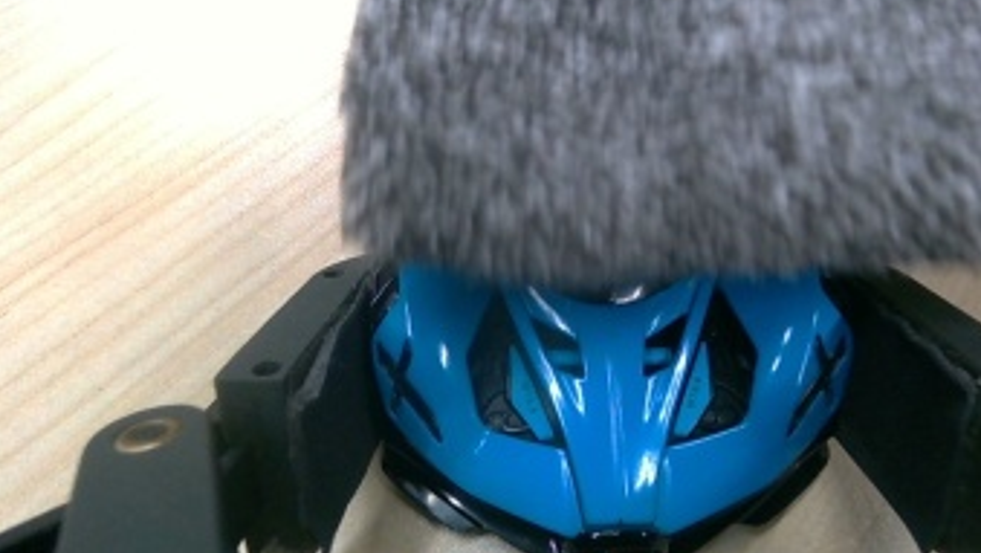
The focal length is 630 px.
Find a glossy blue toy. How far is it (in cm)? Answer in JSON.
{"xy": [612, 418], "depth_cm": 7.3}
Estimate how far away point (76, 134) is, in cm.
13.2
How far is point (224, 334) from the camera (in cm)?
11.0
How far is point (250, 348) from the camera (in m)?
0.07
